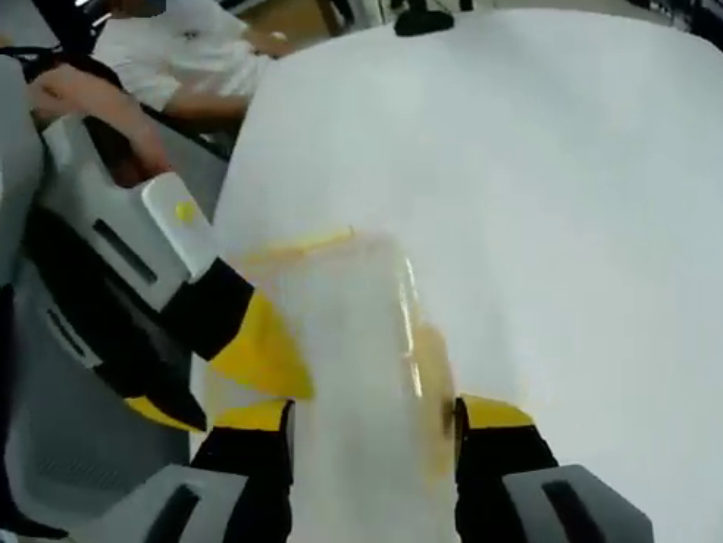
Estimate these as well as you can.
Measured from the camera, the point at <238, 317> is 9 centimetres away.
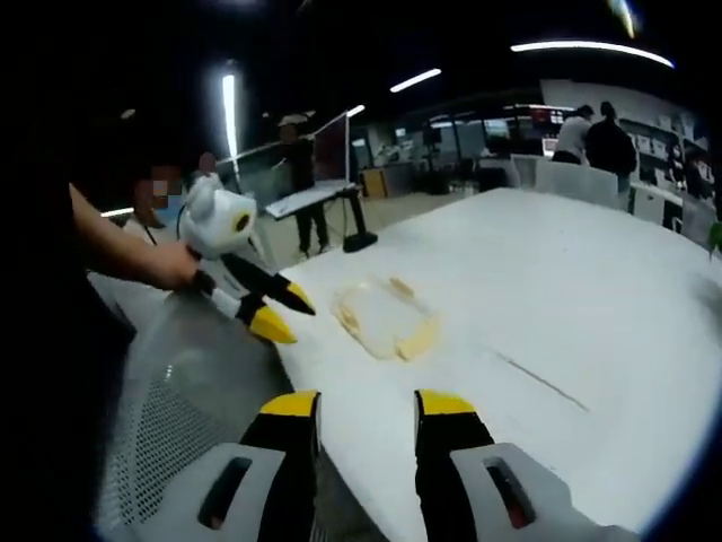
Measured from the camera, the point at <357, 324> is 32 centimetres away.
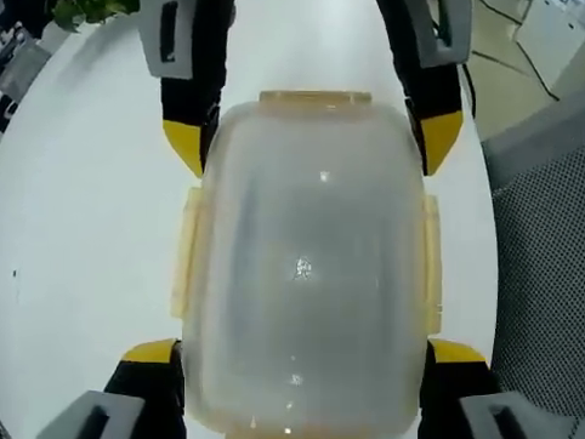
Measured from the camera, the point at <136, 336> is 17 centimetres away.
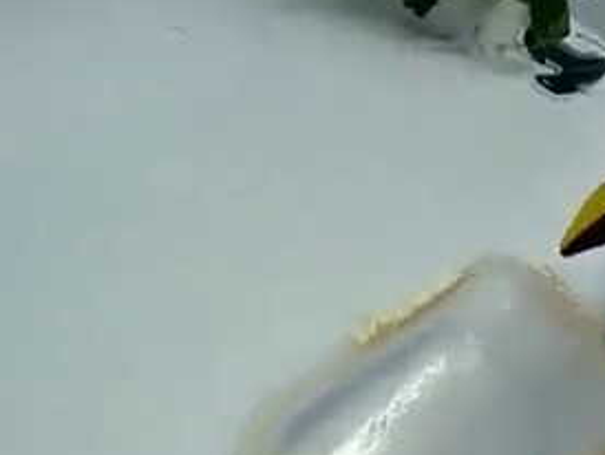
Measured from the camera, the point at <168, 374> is 21 centimetres away.
